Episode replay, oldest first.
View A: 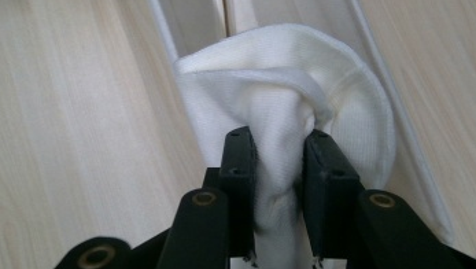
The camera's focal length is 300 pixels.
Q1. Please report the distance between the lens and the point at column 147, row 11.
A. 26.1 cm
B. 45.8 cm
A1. A

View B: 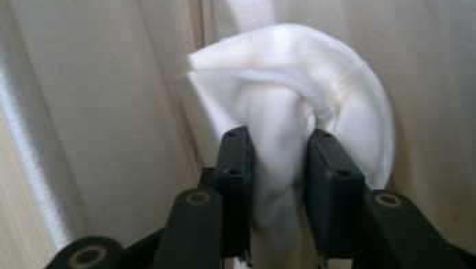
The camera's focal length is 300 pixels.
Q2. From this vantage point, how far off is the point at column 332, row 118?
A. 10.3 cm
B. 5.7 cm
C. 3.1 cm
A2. A

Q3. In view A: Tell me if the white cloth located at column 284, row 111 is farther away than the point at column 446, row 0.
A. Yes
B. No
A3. B

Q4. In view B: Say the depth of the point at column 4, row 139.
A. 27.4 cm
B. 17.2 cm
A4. B

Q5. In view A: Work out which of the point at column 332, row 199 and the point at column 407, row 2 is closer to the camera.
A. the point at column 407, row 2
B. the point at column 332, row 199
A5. B

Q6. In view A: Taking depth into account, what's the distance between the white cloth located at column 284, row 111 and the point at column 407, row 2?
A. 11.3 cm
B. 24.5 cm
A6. B

